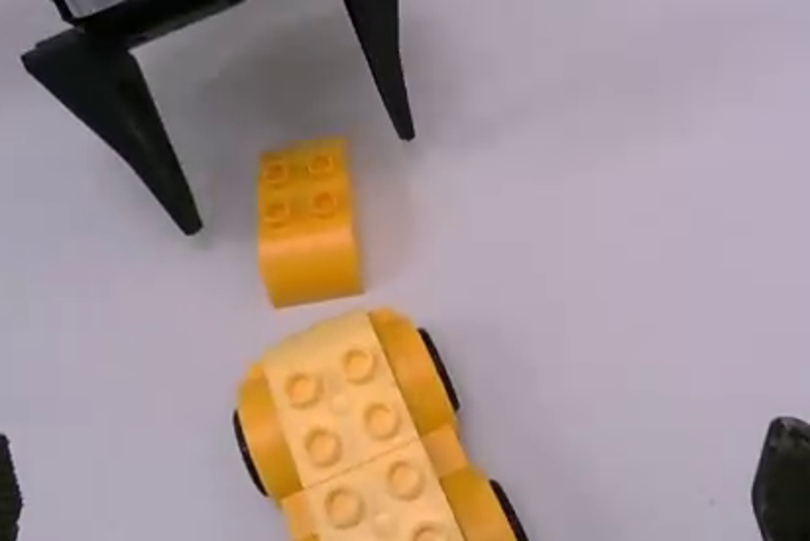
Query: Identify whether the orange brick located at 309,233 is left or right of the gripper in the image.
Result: left
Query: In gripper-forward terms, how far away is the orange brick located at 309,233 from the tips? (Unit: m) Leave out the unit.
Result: 0.150
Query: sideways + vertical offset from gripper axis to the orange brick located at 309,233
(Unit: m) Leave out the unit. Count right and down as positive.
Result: -0.024, 0.052
